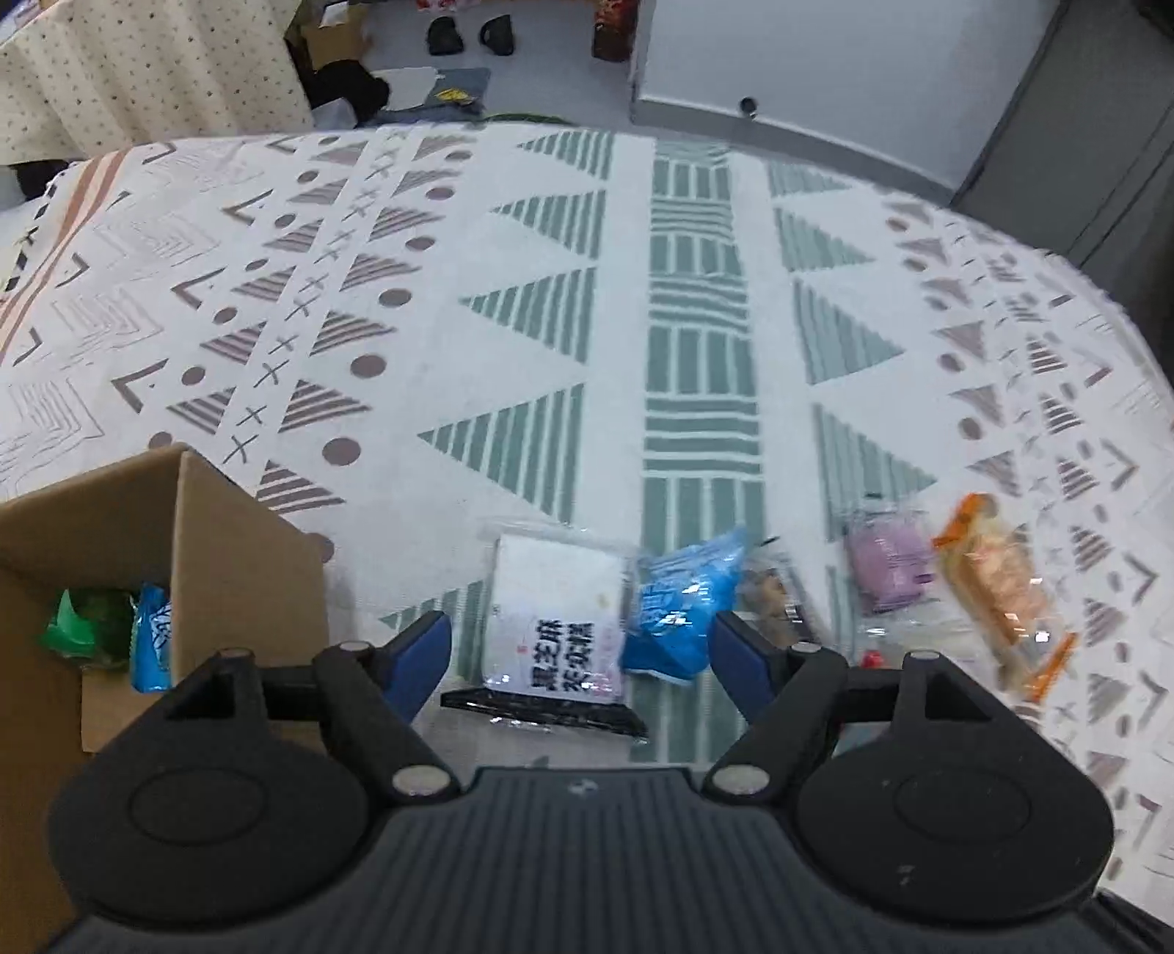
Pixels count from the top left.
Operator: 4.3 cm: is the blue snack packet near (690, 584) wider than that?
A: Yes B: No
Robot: B
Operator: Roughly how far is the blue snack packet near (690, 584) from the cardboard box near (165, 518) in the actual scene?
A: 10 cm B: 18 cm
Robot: B
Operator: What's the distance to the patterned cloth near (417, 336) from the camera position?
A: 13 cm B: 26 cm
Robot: B
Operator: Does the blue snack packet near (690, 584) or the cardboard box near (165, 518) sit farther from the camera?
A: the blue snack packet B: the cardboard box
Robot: A
